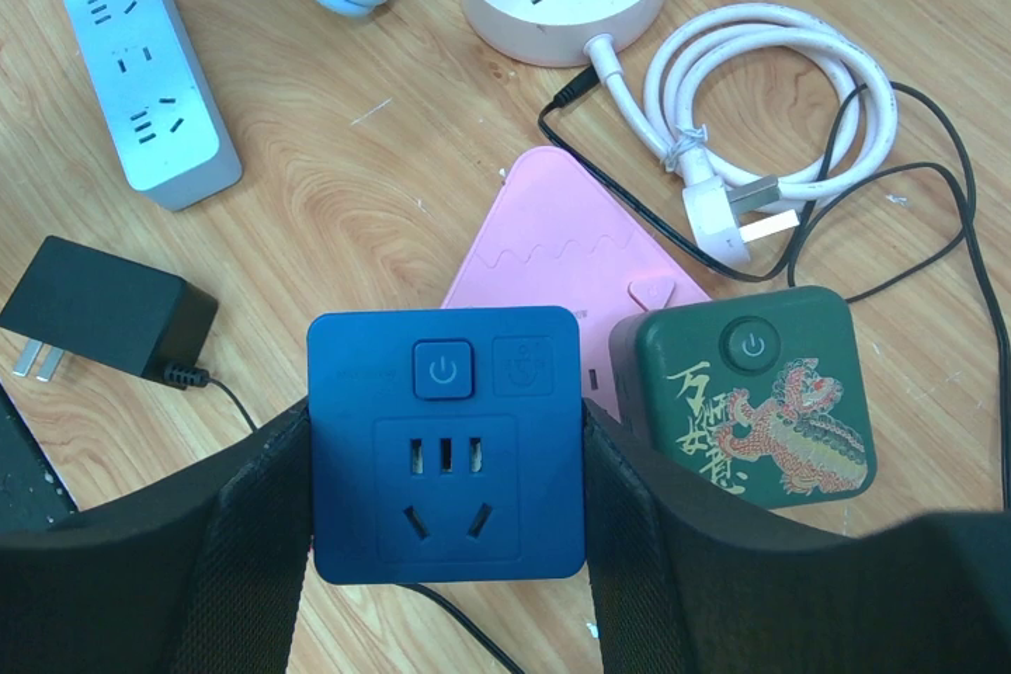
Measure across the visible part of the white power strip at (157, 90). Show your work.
Physical size ≈ 4.7 cm
Opposite edges: (103, 112), (202, 73)
Size in pixels = √((202 − 103)² + (112 − 73)²) = 106 px
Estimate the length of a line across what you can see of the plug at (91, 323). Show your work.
Physical size ≈ 7.8 cm
Opposite edges: (10, 297), (197, 357)
Size in pixels = √((197 − 10)² + (357 − 297)²) = 196 px
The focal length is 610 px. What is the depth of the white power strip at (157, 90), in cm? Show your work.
Distance from the camera = focal length × physical size / size in pixels = 610 × 4.7 / 106 = 27.0 cm
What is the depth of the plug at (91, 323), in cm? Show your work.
Distance from the camera = focal length × physical size / size in pixels = 610 × 7.8 / 196 = 24.3 cm
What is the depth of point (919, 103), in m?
0.265
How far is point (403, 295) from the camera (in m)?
0.266
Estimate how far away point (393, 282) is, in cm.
26.8
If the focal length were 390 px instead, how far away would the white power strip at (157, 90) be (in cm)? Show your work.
Distance from the camera = focal length × physical size / size in pixels = 390 × 4.7 / 106 = 17.3 cm
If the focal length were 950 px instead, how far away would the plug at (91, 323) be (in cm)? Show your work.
Distance from the camera = focal length × physical size / size in pixels = 950 × 7.8 / 196 = 37.8 cm
